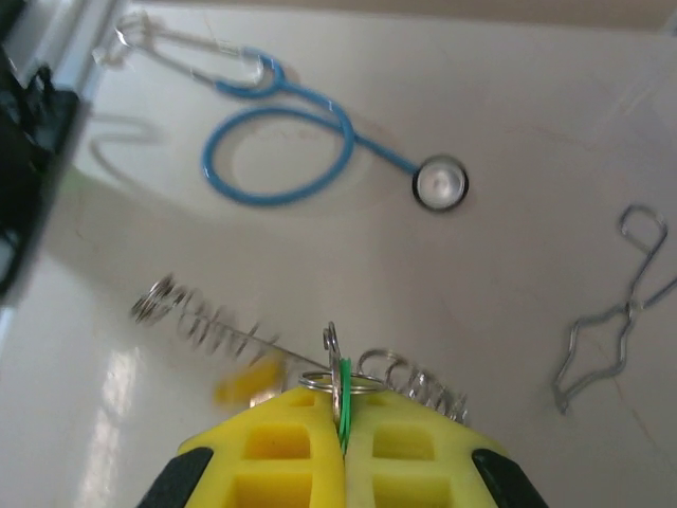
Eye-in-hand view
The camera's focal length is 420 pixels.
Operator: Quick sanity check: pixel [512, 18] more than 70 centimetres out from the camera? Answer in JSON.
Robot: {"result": false}
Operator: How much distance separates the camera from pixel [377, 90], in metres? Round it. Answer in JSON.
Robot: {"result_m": 0.42}
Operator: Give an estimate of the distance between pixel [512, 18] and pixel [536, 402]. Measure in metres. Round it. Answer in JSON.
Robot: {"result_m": 0.50}
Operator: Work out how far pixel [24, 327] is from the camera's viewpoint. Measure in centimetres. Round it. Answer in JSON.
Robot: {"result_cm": 27}
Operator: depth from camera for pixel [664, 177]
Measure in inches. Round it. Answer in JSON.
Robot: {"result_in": 15}
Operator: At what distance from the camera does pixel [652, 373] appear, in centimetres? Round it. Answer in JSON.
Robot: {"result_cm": 29}
